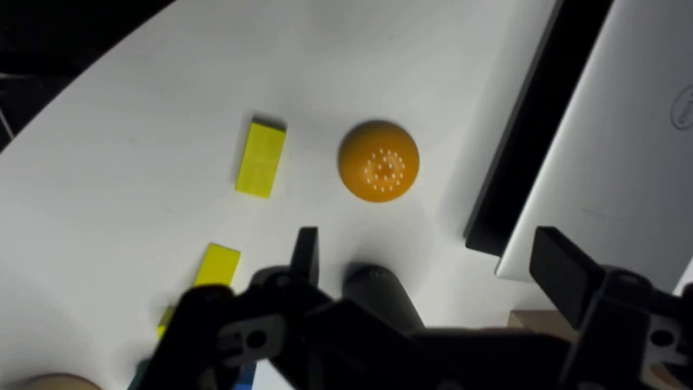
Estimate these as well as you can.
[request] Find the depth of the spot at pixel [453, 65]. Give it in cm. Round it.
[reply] The depth is 33 centimeters.
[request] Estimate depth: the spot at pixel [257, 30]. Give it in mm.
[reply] 306 millimeters, roughly.
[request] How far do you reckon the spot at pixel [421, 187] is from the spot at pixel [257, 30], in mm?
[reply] I'd say 189 millimeters.
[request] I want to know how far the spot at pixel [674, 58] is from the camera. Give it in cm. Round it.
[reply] Estimated at 30 centimeters.
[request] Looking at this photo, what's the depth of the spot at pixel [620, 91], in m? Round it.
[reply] 0.31 meters or so.
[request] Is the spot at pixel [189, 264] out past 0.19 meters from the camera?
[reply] Yes.
